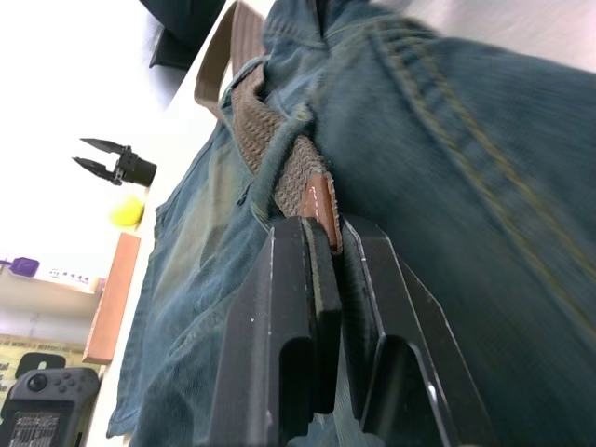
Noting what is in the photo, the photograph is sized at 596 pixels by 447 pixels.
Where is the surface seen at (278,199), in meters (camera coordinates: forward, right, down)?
(0.122, -0.006, -0.008)

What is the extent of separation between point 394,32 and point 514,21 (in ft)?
0.122

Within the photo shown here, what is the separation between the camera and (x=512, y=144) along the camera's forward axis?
0.083 metres

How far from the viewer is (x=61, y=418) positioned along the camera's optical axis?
1.515 feet

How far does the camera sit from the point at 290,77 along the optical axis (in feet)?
0.676

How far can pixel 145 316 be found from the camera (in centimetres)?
39.5

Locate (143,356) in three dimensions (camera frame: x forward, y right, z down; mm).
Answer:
(356, -150, 131)

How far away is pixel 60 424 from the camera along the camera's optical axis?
458 mm

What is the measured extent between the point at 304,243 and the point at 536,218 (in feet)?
0.159

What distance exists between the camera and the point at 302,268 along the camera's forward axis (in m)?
0.068

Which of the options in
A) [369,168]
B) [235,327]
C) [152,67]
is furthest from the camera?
[152,67]

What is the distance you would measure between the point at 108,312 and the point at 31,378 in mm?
118

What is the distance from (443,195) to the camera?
3.56 inches

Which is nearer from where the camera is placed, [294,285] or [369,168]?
[294,285]

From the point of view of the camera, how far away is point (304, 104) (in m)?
0.130

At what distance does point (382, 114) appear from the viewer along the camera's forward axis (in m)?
0.109

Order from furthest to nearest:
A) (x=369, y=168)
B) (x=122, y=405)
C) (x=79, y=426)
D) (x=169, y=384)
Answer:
(x=79, y=426)
(x=122, y=405)
(x=169, y=384)
(x=369, y=168)

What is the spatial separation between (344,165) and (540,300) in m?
0.060

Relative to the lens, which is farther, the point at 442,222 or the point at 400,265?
the point at 442,222

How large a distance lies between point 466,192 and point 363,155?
0.106 ft

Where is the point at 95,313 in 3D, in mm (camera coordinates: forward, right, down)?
(560, -311, 140)

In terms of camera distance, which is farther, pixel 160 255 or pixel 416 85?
pixel 160 255

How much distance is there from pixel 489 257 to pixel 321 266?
39 mm
